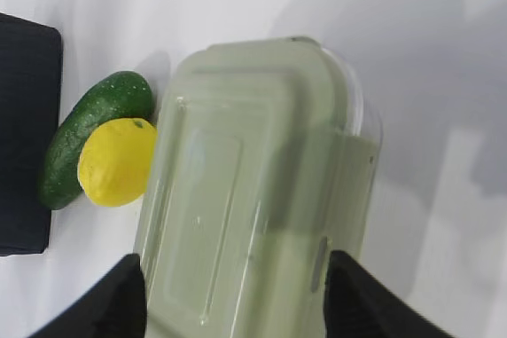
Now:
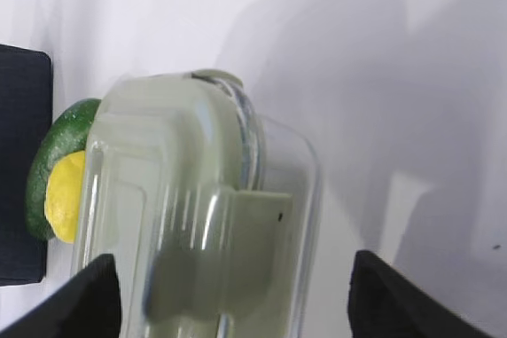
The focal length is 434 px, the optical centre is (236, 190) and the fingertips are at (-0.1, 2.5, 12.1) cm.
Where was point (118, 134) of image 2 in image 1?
[210, 90]
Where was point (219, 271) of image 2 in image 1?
[327, 198]
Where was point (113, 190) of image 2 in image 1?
[198, 141]
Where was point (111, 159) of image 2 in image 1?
[197, 113]
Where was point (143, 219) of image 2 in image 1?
[239, 163]
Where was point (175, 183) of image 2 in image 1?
[284, 128]
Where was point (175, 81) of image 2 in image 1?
[280, 45]
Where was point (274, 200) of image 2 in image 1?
[369, 144]
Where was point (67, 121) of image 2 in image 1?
[105, 90]
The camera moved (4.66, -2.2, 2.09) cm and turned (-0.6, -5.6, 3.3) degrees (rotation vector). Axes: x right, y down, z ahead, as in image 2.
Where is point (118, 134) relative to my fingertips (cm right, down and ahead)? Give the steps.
In image 1: (210, 90)
Lens distortion: small
Corrected for the turn = (210, 90) rotated by (0.6, 5.6, -3.3) degrees = (247, 86)
Disparity in x = 247 - 118 = 129 px
Pixels from centre = 247 - 236 = 11 px
Depth = (focal length * move right - pixels from centre * move ahead) / disparity = (434 * 4.66 - 11 * 2.09) / 129 = (2022.44 - 22.99) / 129 = 1999.45 / 129 = 15.5 cm
Right of the camera = (x - centre x) * depth / focal length = (118 - 236) * 15.5 / 434 = -4.2 cm
Down from the camera = (y - centre y) * depth / focal length = (134 - 190) * 15.5 / 434 = -2.0 cm
Offset = (right, down, depth) - fingertips = (-4.2, -2.0, 15.5) - (-0.1, 2.5, 12.1) = (-4.1, -4.5, 3.4) cm
Between the fingers? no
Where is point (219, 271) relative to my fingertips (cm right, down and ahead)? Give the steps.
In image 1: (327, 198)
Lens distortion: small
Corrected for the turn = (327, 198) rotated by (0.6, 5.6, -3.3) degrees = (373, 187)
Disparity in x = 373 - 219 = 154 px
Pixels from centre = 373 - 236 = 137 px
Depth = (focal length * move right - pixels from centre * move ahead) / disparity = (434 * 4.66 - 137 * 2.09) / 154 = (2022.44 - 286.33) / 154 = 1736.11 / 154 = 11.3 cm
Right of the camera = (x - centre x) * depth / focal length = (219 - 236) * 11.3 / 434 = -0.4 cm
Down from the camera = (y - centre y) * depth / focal length = (271 - 190) * 11.3 / 434 = 2.1 cm
Offset = (right, down, depth) - fingertips = (-0.4, 2.1, 11.3) - (-0.1, 2.5, 12.1) = (-0.3, -0.4, -0.8) cm
Between the fingers? yes
